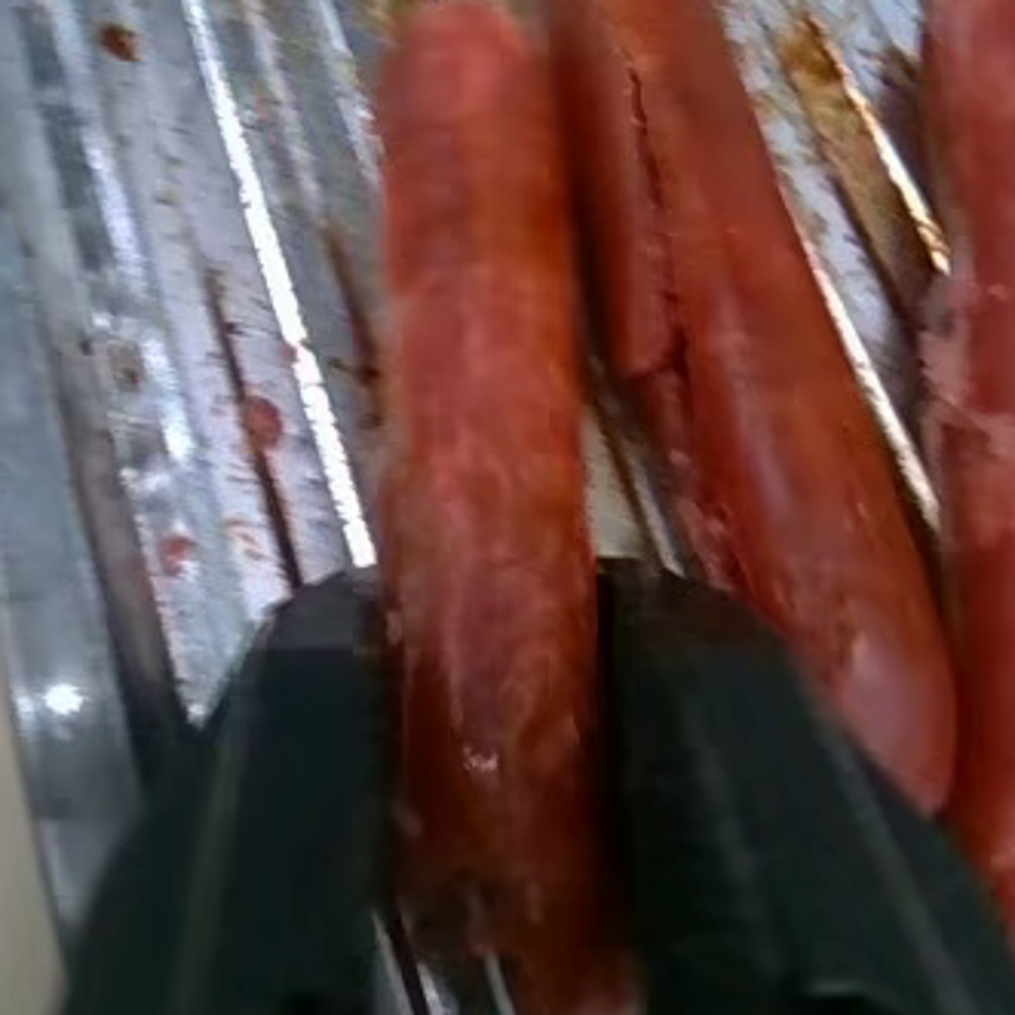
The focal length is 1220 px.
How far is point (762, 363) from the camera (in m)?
0.10
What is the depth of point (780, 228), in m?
0.10
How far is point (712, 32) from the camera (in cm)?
11.4
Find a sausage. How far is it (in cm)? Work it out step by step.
Pixel: (482, 535)
Endpoints: (383, 570), (594, 555)
Size in the image = √((594 − 383)² + (570 − 555)²) = 212 px
Real size ≈ 1.6 cm
Distance = focal length × real size / size in the image = 1220 × 1.6 / 212 = 9.2 cm
